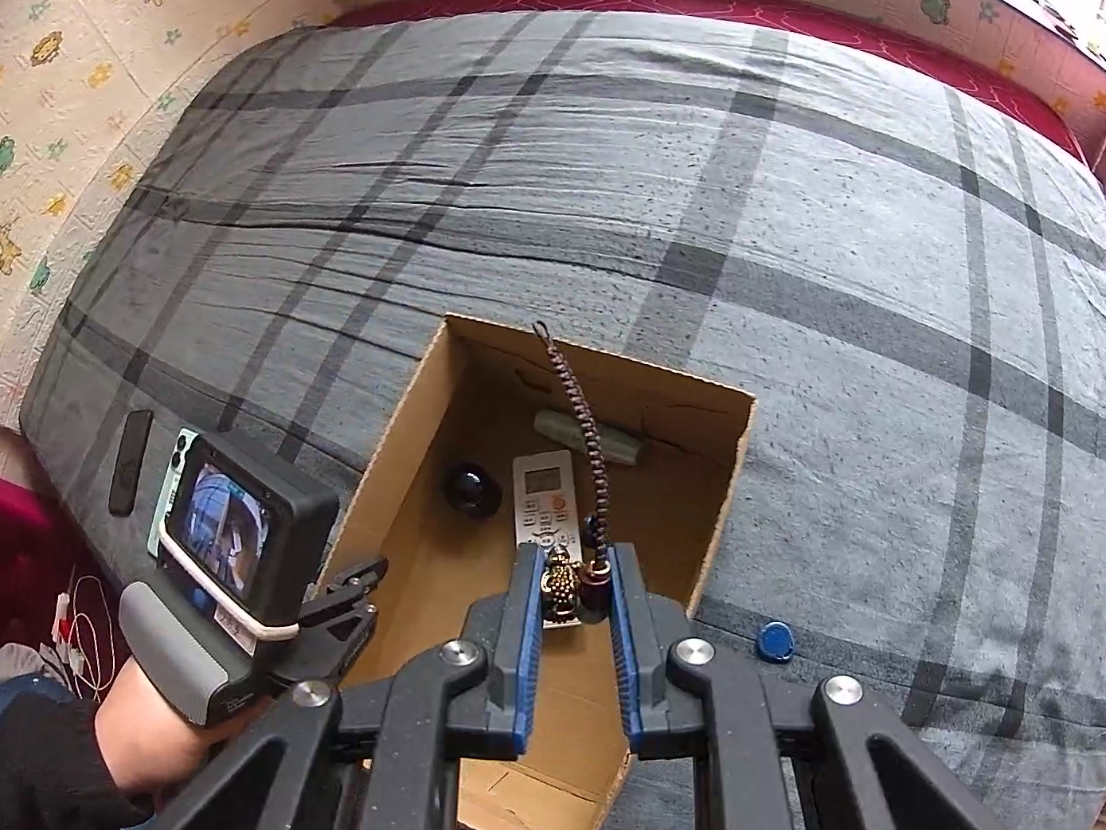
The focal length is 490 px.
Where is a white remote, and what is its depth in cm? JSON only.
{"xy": [546, 520], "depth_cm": 36.0}
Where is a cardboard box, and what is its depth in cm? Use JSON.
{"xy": [475, 391], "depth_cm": 40.0}
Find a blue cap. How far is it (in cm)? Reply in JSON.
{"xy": [776, 646], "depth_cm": 31.4}
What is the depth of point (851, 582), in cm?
32.2
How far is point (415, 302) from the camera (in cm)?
48.1
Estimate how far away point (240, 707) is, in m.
0.152
